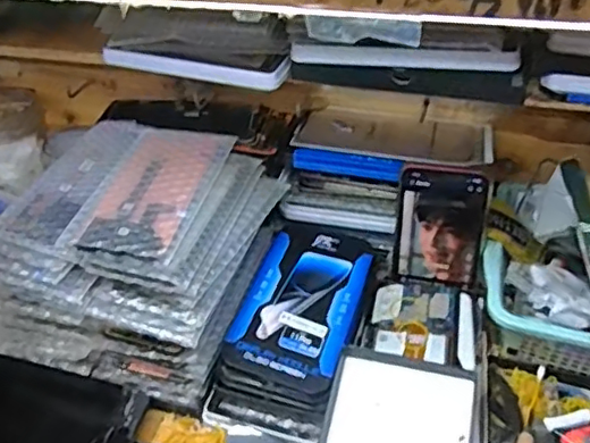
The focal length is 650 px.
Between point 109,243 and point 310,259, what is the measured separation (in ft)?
0.61

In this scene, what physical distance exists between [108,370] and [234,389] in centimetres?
10.6

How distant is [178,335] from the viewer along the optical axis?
485mm

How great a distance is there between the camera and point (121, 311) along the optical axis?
1.635 ft

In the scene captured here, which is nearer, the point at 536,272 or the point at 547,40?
the point at 547,40

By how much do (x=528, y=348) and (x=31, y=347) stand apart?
40.7 centimetres

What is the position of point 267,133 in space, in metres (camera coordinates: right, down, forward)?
(-0.027, -0.087, 0.631)

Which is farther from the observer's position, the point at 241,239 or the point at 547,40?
the point at 241,239

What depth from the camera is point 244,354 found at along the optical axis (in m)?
0.52

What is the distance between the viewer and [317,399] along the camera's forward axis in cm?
50.9

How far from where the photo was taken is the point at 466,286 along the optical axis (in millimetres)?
599

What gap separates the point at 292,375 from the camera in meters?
0.52

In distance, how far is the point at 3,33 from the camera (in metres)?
0.66

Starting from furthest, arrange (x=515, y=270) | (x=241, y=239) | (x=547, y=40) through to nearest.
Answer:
(x=515, y=270)
(x=241, y=239)
(x=547, y=40)

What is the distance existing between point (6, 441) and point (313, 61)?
1.258 ft

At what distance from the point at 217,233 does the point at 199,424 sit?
0.508 feet

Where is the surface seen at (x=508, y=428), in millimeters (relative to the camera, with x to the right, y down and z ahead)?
(163, 156, 520)

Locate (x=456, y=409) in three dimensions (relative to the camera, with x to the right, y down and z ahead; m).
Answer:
(0.117, 0.135, 0.492)

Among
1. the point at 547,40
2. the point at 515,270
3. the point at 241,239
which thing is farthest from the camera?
the point at 515,270

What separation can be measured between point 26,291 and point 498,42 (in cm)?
40.3

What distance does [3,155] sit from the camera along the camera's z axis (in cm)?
71.8

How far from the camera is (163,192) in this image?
53.2cm
